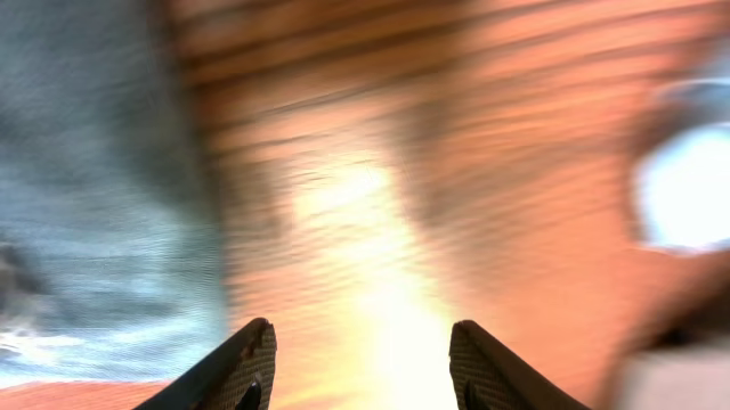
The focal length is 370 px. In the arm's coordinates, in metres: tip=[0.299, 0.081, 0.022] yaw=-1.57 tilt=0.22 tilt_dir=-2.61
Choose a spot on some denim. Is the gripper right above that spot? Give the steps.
Denim: at (110, 226)
Spot straight below the gripper: (351, 259)
Error right in the picture ~ -0.068 m
Error up in the picture ~ 0.018 m
Picture right, in the arm's axes = (cos(yaw), sin(yaw)) = (cos(-1.57), sin(-1.57)) = (0.001, -1.000)
Picture up, in the arm's axes = (-sin(yaw), cos(yaw)) = (1.000, 0.001)
Move = error right * picture right + error up * picture up = -0.068 * (0.001, -1.000) + 0.018 * (1.000, 0.001) = (0.018, 0.068) m
Goal = tip + move = (0.299, 0.081) + (0.018, 0.068) = (0.317, 0.149) m
Length of the move = sqrt(0.018**2 + 0.068**2) = 0.070 m
Lined up (within 0.02 m)? 0.070 >= 0.02, so no
